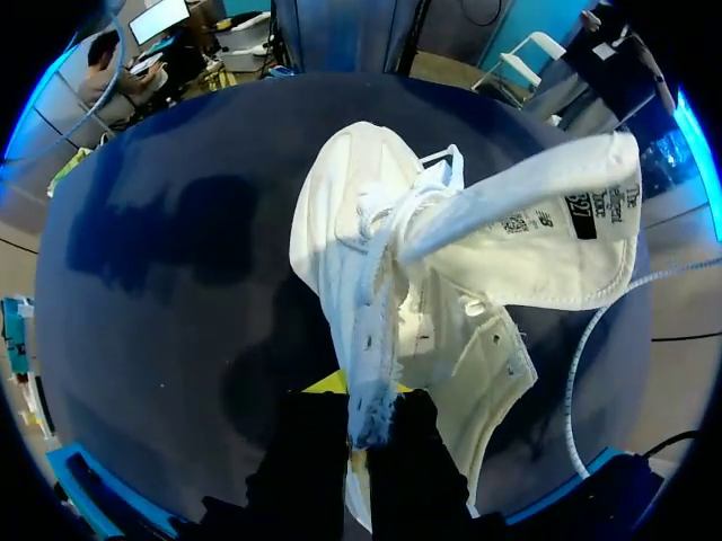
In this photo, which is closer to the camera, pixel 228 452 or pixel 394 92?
pixel 228 452

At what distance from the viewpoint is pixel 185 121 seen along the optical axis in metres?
0.21

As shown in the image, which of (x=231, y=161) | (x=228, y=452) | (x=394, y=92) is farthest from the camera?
(x=394, y=92)

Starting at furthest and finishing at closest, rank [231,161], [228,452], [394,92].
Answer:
[394,92]
[231,161]
[228,452]

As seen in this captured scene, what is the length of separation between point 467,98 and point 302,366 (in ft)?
1.27

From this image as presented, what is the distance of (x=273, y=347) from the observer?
18.1 centimetres

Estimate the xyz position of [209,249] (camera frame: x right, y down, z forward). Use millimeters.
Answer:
(-139, -25, 190)

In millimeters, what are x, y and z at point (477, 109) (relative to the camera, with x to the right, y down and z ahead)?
(165, -231, 240)

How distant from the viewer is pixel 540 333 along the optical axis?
0.20m

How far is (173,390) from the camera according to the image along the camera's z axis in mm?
165

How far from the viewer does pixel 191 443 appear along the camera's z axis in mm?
156

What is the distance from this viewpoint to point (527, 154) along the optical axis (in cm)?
23.4

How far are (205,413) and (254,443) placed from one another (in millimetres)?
55

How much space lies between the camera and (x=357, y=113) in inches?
8.79

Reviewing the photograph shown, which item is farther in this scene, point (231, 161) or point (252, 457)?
point (231, 161)

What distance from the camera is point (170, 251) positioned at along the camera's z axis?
0.19m

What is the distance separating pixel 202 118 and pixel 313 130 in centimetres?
17.0

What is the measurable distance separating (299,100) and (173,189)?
0.18 meters

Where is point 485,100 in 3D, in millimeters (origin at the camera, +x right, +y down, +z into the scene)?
(190, -263, 246)

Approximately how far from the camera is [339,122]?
22.0cm

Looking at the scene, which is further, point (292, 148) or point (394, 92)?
point (394, 92)

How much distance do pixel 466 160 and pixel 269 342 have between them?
26.8 cm

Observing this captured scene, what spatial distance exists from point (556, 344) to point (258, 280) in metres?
0.32
